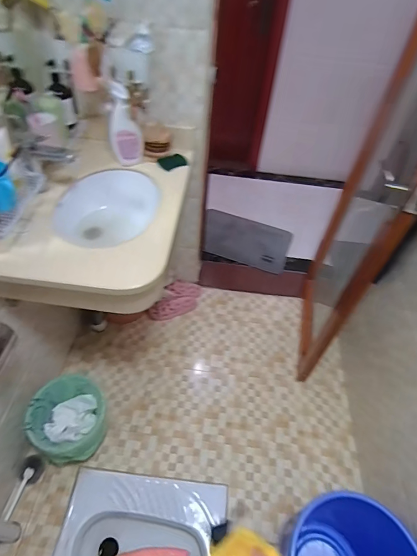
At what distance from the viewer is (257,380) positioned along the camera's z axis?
1525mm

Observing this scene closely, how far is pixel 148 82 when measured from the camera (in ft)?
3.283

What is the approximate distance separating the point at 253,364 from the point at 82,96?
124.6 cm

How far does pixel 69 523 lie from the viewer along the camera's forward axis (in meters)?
1.136

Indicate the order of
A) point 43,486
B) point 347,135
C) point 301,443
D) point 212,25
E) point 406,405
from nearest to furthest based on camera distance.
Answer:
point 212,25 < point 406,405 < point 43,486 < point 301,443 < point 347,135

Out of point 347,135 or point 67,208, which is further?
point 347,135

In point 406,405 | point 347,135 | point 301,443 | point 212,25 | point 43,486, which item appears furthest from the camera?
point 347,135

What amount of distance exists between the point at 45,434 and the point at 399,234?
124.1cm

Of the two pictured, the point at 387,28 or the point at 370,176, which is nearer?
the point at 370,176

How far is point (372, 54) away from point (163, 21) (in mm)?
1450

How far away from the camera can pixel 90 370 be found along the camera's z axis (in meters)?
1.504

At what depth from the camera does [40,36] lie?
0.960m

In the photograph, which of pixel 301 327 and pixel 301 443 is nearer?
pixel 301 443

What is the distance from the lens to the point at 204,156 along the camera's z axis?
4.250ft

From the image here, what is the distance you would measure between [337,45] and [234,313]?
4.976 ft

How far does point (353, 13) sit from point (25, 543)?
2.589 m

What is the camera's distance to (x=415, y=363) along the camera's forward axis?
3.405ft

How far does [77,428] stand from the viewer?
1.227 metres

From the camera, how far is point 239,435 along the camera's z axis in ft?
4.458

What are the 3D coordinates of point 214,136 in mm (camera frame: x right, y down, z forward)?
(40, -974, 2343)

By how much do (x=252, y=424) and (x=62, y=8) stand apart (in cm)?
148.7

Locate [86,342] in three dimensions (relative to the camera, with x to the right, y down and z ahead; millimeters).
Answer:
(-567, 297, 1574)

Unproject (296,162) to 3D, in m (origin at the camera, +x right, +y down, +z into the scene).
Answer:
(0.596, -0.780, 2.301)
